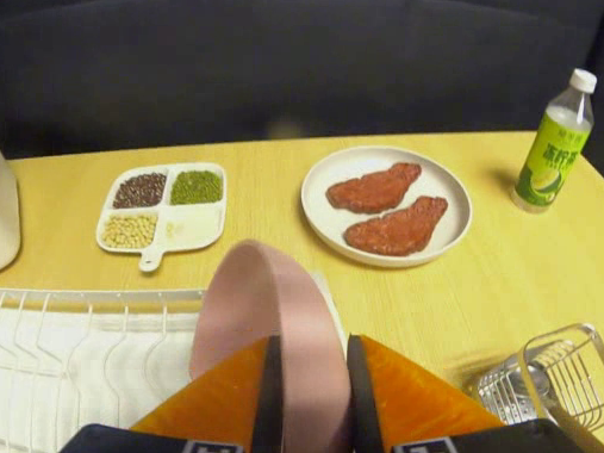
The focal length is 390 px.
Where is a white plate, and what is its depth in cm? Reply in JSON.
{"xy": [365, 159], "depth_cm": 49.7}
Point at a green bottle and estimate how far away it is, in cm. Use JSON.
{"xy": [566, 117], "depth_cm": 36.9}
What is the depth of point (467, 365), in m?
0.29
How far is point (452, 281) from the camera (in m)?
0.37
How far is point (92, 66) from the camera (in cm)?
44.7
